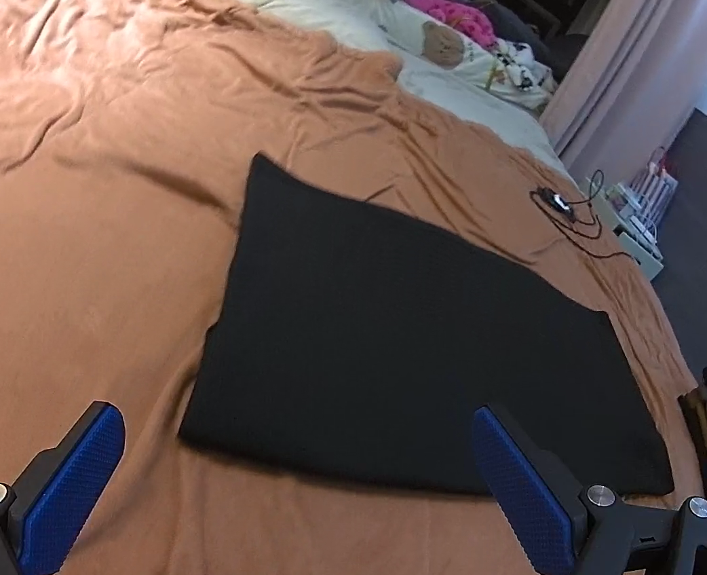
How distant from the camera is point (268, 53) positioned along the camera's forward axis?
669 mm

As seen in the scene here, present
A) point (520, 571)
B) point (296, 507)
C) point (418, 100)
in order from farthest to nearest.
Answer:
point (418, 100) → point (520, 571) → point (296, 507)

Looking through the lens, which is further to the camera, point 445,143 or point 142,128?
point 445,143

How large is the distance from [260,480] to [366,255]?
237 mm

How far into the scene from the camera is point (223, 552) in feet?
0.544

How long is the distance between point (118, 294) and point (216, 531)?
15.9 cm

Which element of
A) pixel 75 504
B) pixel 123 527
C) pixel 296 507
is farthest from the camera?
pixel 296 507

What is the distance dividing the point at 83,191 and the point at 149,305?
12.9 cm

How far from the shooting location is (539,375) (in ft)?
1.300

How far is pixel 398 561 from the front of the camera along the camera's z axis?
209mm

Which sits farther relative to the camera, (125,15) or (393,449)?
(125,15)

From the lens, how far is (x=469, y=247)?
1.653ft

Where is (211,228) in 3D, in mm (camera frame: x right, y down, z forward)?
(-115, -48, 324)

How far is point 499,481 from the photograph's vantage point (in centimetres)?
9.3

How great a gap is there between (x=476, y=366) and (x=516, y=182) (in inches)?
21.36

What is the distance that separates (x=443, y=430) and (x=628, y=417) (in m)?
0.330

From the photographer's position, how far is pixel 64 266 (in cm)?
22.9

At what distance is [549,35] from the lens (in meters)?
2.015

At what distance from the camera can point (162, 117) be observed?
1.380 feet

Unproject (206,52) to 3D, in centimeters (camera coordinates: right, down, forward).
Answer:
(-22.2, -37.6, 56.2)

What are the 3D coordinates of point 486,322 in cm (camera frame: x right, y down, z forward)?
(13.7, 3.5, 41.5)

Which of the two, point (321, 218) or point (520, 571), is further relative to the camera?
point (321, 218)

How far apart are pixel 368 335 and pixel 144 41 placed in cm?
54.5
